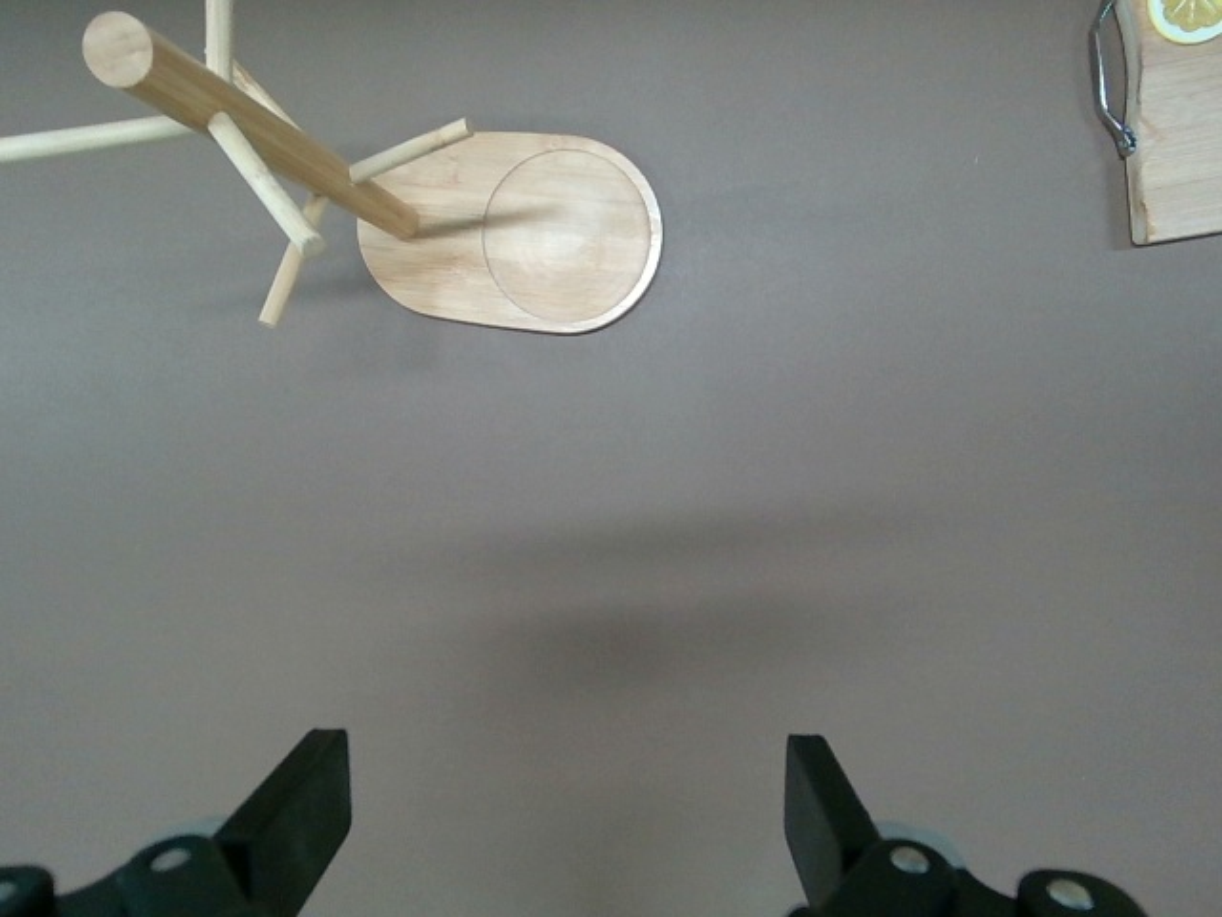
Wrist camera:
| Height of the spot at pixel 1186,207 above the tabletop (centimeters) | 1.7 |
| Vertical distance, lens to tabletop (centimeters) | 54.0 |
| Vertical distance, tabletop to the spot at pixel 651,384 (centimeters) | 0.0 |
